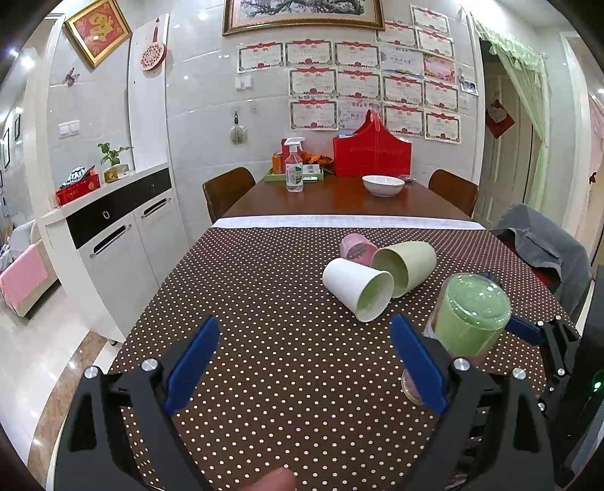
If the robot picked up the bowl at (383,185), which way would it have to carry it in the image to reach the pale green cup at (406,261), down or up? down
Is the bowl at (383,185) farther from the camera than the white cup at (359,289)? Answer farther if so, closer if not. farther
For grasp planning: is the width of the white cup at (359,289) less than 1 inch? no
